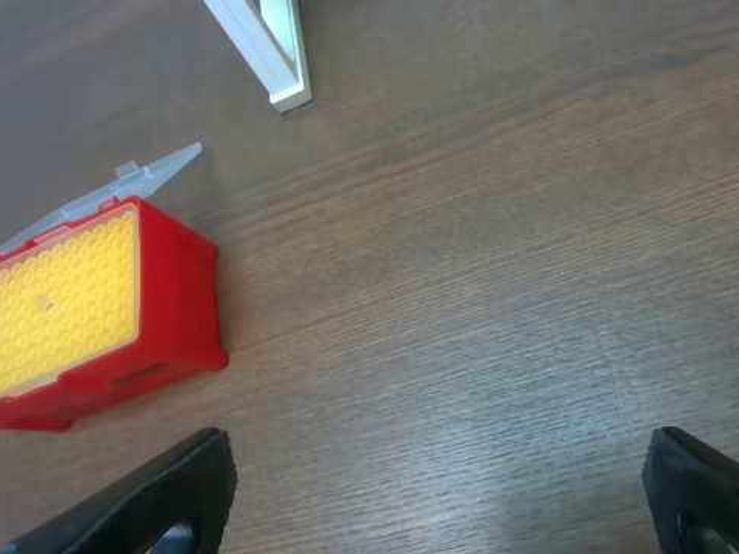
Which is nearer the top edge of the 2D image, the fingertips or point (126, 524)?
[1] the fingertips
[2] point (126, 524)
1
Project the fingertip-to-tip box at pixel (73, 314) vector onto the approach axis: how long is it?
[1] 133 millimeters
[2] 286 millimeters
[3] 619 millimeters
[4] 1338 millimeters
1
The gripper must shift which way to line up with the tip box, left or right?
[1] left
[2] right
1
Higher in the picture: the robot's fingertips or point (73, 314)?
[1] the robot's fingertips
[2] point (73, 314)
2
